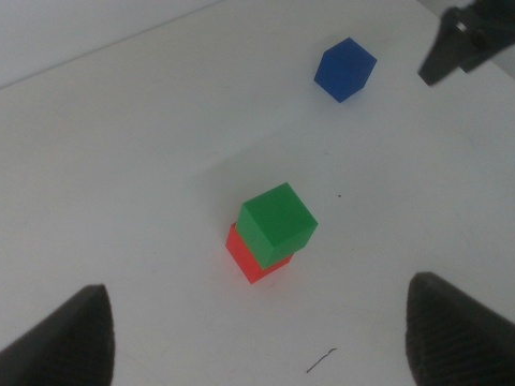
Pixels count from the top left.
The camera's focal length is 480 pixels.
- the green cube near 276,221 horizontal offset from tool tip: Right by 2.2 cm.
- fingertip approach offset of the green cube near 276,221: 28.9 cm.
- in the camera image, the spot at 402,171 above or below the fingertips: Above.
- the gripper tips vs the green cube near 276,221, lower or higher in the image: Lower.
